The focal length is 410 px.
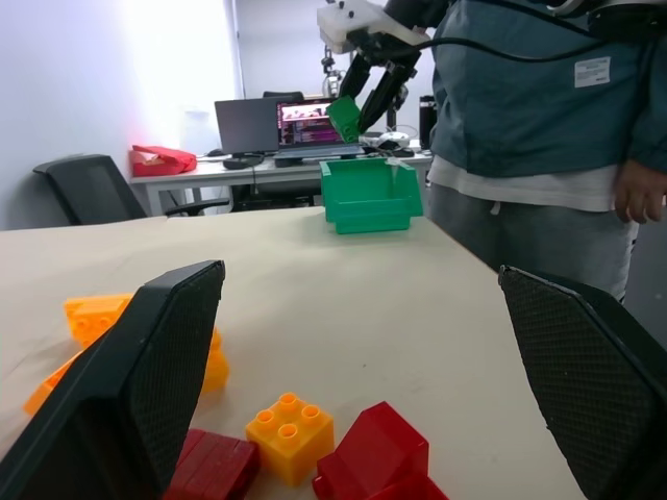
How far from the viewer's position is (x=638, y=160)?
64.9 cm

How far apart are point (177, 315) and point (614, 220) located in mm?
845

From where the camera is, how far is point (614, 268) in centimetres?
75.1

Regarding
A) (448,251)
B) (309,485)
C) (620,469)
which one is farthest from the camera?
(448,251)

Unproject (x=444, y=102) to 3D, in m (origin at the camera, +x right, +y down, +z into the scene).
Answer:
(0.230, -0.310, 0.850)

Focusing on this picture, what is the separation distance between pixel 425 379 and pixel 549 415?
0.660 feet

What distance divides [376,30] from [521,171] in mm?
495

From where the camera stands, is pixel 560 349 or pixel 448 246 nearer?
pixel 560 349

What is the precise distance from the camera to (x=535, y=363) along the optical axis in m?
0.09

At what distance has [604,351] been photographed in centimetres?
6.5

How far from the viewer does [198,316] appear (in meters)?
0.08

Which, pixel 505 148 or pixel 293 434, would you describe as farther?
pixel 505 148

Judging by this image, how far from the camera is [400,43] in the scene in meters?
0.38

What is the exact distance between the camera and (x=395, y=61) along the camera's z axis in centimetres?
39.4

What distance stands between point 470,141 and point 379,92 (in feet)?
1.45

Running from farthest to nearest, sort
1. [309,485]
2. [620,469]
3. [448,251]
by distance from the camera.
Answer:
[448,251], [309,485], [620,469]

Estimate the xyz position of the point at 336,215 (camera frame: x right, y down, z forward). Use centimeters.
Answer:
(0.4, -5.9, 67.2)

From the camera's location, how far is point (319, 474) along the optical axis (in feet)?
0.62

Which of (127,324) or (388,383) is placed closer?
(127,324)

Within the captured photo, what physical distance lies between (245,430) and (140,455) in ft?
0.54

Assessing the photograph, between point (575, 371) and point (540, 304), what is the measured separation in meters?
0.01

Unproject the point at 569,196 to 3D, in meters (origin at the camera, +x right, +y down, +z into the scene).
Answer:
(0.421, -0.099, 0.727)

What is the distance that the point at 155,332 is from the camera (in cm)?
6.5
